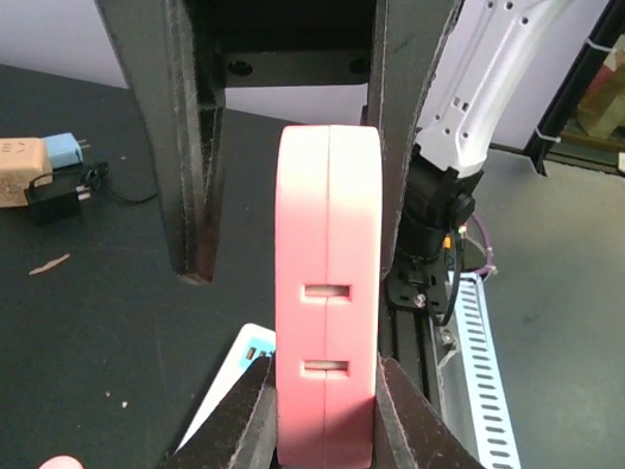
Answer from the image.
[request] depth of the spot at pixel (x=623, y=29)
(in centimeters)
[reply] Roughly 65.6 centimeters from the viewpoint.
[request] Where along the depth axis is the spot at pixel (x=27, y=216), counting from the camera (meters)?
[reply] Close to 0.526 meters.
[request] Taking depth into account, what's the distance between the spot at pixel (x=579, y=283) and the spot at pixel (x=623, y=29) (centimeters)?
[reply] That's roughly 38.1 centimeters.
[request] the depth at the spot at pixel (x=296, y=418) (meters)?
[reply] I'd estimate 0.079 meters.
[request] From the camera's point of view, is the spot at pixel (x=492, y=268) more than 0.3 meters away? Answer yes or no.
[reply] yes
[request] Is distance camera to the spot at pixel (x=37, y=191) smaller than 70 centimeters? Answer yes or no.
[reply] yes
